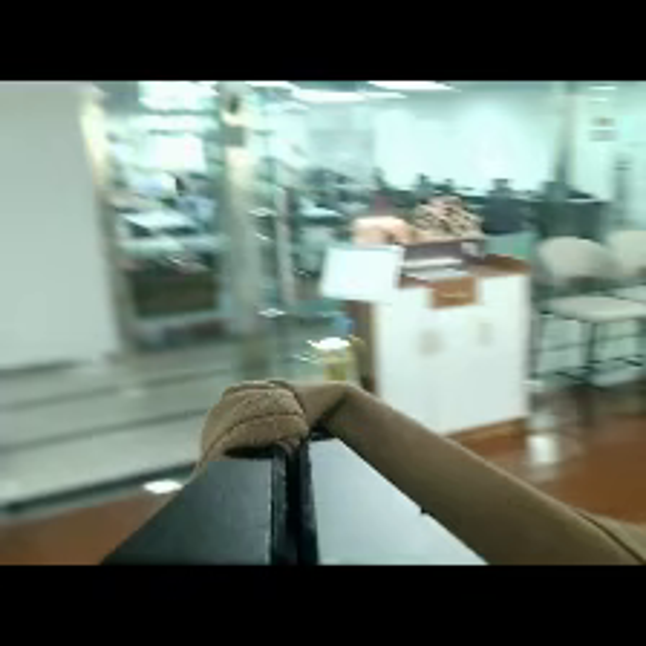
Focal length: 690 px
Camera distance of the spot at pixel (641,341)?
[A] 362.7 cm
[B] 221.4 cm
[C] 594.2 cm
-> A
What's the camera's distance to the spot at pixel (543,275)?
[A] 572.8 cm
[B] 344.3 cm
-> B
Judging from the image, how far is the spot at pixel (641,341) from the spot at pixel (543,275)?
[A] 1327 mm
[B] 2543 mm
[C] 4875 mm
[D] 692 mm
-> D
